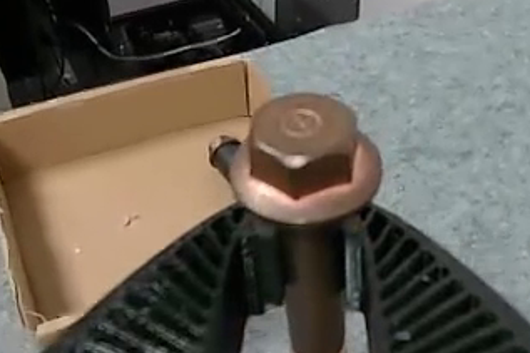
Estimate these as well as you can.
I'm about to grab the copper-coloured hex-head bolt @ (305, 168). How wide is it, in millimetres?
24 millimetres.
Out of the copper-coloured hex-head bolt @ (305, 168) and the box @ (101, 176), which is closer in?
The copper-coloured hex-head bolt.
